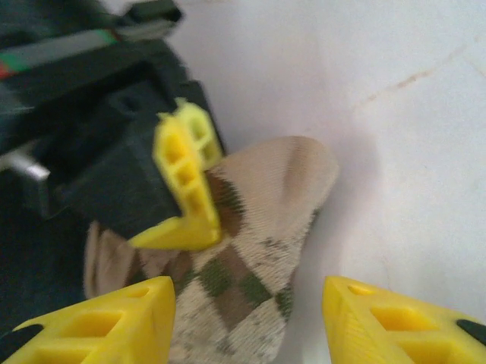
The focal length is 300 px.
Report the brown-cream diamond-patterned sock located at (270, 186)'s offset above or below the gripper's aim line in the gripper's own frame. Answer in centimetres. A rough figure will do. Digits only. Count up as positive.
2
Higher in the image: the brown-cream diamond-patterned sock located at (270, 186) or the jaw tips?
the brown-cream diamond-patterned sock located at (270, 186)
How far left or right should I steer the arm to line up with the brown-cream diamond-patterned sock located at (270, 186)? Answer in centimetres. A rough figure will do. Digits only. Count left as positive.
-1
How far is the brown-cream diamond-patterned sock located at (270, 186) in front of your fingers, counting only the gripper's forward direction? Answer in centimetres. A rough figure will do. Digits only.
4
